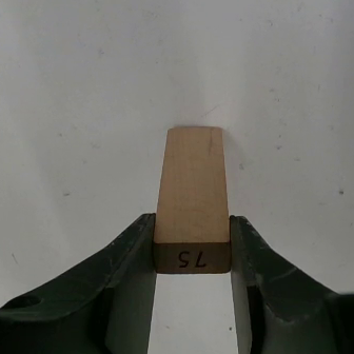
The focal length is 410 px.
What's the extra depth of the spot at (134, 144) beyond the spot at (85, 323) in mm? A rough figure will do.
137
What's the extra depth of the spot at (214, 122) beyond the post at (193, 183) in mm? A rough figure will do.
31
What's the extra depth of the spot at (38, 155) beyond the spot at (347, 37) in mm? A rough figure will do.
75
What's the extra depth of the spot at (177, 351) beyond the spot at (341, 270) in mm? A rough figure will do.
88
